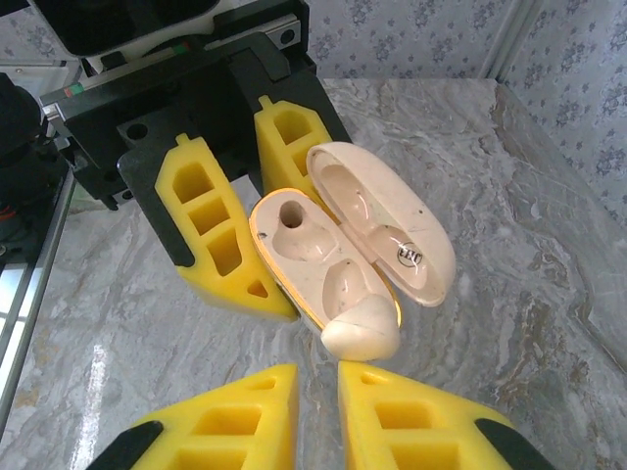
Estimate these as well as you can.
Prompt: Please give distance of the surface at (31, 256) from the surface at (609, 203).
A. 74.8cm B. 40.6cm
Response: A. 74.8cm

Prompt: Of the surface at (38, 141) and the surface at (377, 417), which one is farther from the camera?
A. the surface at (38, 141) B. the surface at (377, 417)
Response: A. the surface at (38, 141)

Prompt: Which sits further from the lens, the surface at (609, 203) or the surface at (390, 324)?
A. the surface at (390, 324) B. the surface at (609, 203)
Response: B. the surface at (609, 203)

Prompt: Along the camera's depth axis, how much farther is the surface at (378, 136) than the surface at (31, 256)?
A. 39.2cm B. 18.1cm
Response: B. 18.1cm

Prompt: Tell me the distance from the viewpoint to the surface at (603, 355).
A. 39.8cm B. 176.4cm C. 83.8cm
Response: A. 39.8cm

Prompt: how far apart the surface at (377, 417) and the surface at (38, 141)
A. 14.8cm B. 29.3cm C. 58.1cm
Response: C. 58.1cm

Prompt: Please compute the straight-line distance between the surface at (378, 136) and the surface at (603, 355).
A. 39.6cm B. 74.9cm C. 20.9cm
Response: A. 39.6cm

